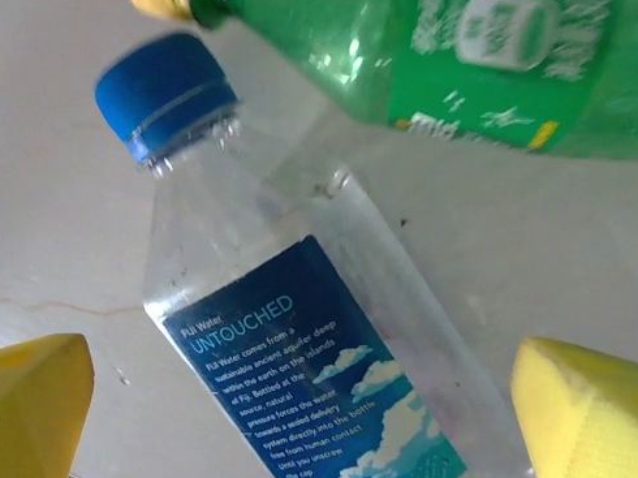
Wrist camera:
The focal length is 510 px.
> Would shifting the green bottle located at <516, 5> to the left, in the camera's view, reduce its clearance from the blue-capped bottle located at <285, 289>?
Yes.
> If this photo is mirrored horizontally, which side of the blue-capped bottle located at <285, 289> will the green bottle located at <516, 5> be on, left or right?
Left.
